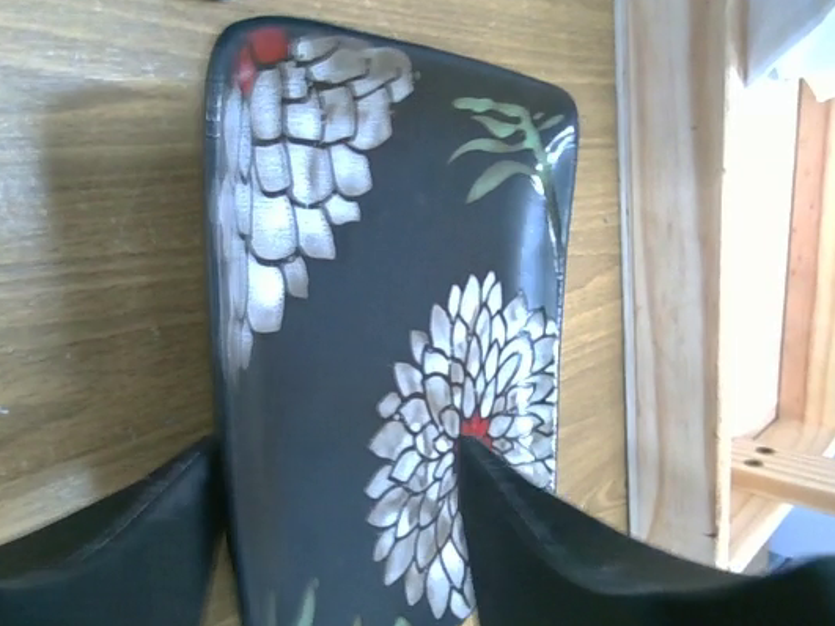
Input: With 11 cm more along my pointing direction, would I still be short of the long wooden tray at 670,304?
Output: Yes
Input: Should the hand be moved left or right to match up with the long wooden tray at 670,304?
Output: Right
